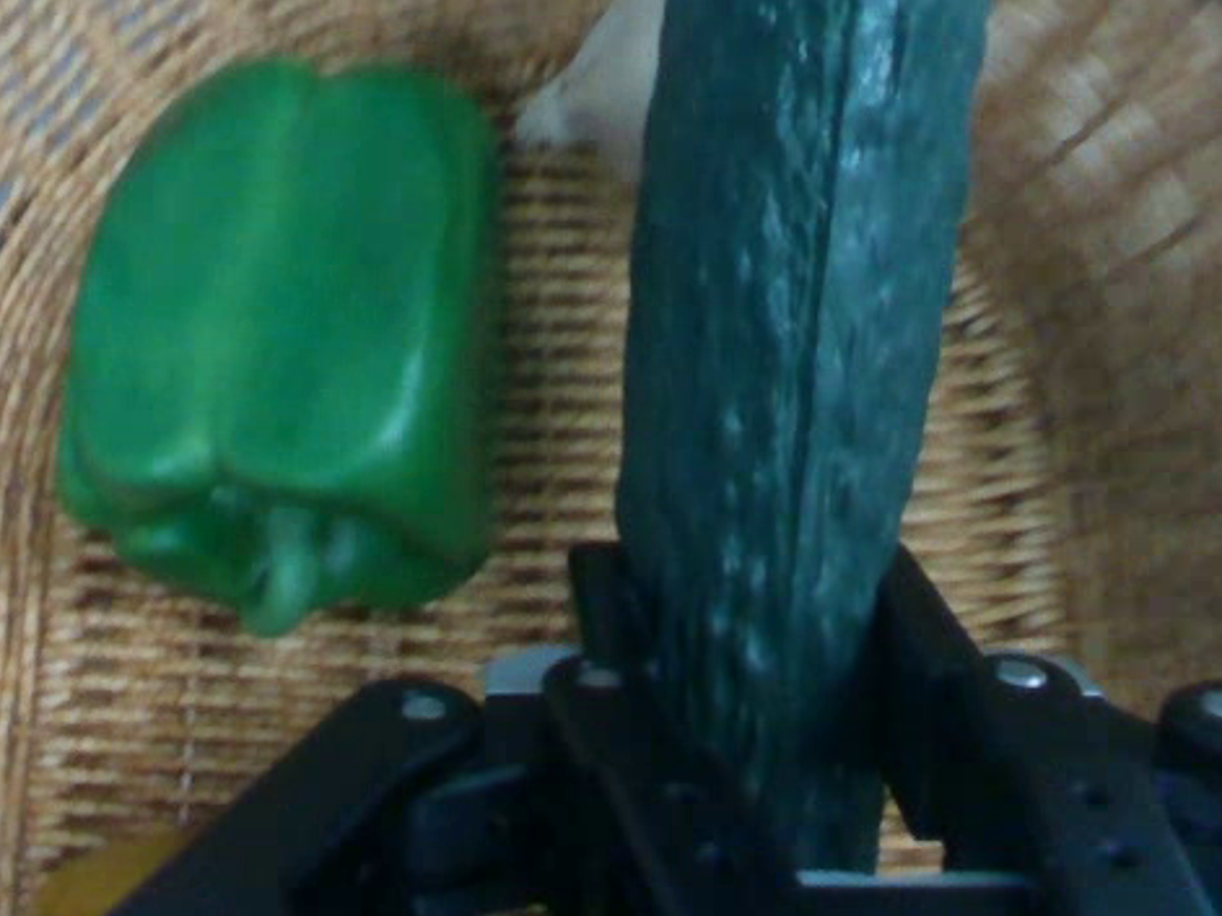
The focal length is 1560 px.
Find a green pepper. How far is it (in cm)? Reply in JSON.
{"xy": [281, 380], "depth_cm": 22.0}
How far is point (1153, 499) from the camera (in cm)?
25.0
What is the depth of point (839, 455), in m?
0.146
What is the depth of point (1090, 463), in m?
0.259
